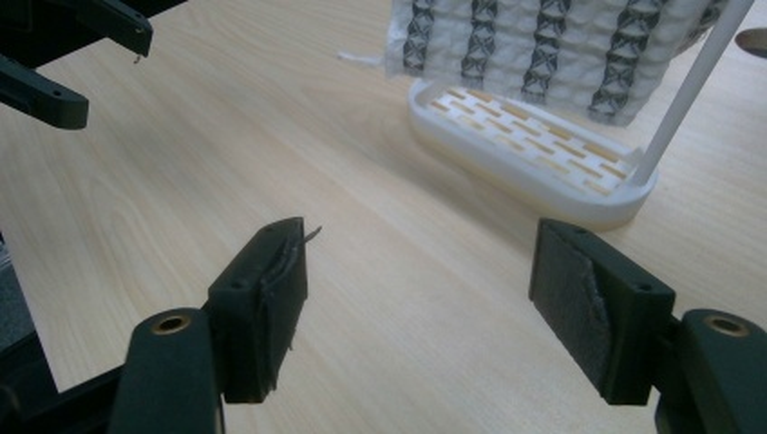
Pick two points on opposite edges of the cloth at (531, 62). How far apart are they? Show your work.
True span ≈ 13.3 cm
Endpoints: (386, 62), (668, 62)
Span in the image = 668 − 386 = 282 px
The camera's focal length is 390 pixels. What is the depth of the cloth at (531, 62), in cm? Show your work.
Depth = focal length × true span ÷ span in the image = 390 × 13.3 ÷ 282 = 18.4 cm
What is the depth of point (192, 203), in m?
0.279
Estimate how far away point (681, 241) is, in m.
0.214
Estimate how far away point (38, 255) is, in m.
0.269
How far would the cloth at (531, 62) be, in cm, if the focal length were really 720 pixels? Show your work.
Depth = focal length × true span ÷ span in the image = 720 × 13.3 ÷ 282 = 34.0 cm
